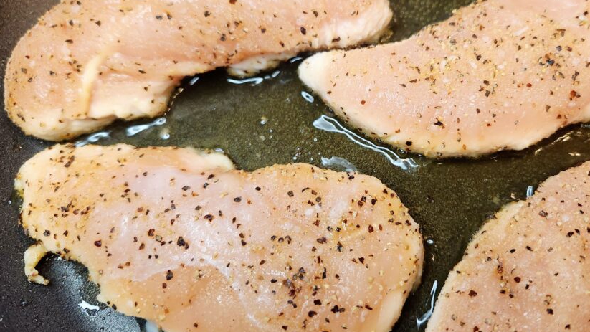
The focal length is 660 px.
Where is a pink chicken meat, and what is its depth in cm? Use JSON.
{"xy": [228, 247], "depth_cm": 23.9}
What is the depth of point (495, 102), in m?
0.26
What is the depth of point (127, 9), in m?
0.28
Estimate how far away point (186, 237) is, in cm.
24.1
